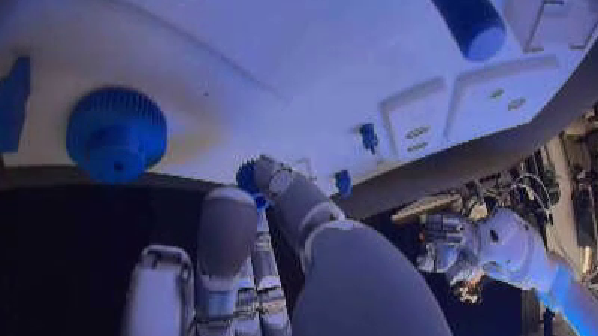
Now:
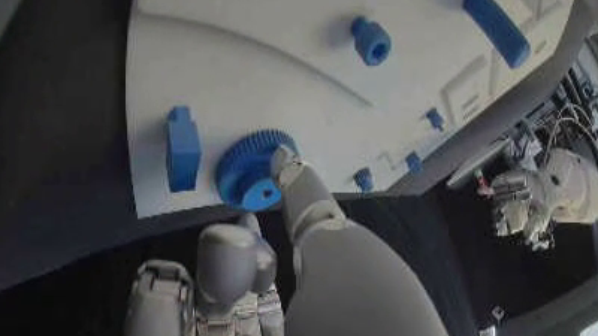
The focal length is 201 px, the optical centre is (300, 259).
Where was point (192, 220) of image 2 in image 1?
[63, 177]
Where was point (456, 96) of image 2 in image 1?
[400, 118]
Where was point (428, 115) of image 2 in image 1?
[361, 130]
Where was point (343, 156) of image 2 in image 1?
[241, 145]
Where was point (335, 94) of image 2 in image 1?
[211, 55]
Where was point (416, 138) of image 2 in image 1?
[346, 153]
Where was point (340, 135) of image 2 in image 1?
[230, 115]
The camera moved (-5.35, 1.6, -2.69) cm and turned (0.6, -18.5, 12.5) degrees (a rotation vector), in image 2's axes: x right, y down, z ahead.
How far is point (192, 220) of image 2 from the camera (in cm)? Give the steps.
In image 1: (63, 177)
Lens distortion: too large to triangulate
Depth by eye ≈ 16.4 cm
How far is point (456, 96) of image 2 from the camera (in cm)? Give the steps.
In image 1: (400, 118)
Lens distortion: too large to triangulate
Depth by eye ≈ 13.9 cm
